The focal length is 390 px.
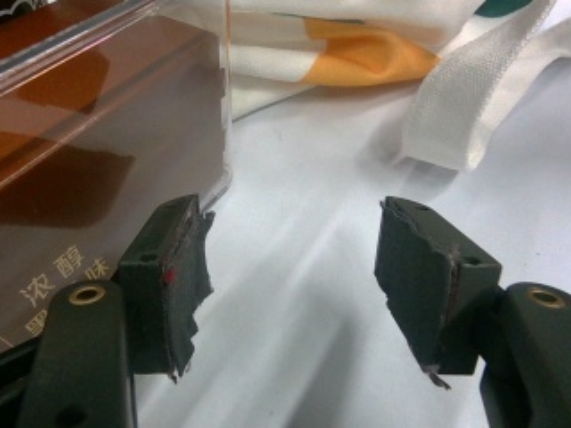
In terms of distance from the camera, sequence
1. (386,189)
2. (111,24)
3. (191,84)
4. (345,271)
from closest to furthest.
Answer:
(111,24)
(191,84)
(345,271)
(386,189)

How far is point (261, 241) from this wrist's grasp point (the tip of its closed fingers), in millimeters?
24

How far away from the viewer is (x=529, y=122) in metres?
0.192

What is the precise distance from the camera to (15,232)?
0.235ft

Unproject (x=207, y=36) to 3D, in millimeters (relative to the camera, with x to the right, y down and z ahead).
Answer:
(-20, -45, 97)

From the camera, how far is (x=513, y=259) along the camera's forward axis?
0.143 m

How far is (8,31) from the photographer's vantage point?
0.313 ft

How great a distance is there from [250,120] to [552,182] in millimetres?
130

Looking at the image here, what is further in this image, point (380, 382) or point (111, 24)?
point (380, 382)

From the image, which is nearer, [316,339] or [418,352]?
[418,352]

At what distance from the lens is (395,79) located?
175 mm

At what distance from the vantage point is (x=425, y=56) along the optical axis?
0.175 meters

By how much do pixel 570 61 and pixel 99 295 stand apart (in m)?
0.271

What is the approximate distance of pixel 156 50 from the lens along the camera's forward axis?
0.275 ft

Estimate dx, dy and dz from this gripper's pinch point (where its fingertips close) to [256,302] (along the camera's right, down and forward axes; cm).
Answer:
(-1.0, 2.0, 0.8)

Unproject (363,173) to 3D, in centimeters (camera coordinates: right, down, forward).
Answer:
(3.1, -1.6, 16.1)

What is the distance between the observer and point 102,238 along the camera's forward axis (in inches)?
3.71

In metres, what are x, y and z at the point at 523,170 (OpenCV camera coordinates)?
(0.100, -0.019, 0.172)

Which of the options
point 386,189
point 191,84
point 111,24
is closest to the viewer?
point 111,24

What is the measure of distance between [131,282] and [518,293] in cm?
6.6

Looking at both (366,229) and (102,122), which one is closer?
(102,122)

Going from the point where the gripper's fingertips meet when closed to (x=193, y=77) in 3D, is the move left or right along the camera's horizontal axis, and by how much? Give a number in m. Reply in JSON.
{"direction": "left", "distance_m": 0.025}

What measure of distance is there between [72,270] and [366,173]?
0.114m

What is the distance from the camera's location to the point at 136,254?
0.214 ft

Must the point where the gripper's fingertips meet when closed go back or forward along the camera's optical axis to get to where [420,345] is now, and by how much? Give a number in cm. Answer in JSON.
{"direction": "back", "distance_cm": 3.1}

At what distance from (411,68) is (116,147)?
0.138 metres
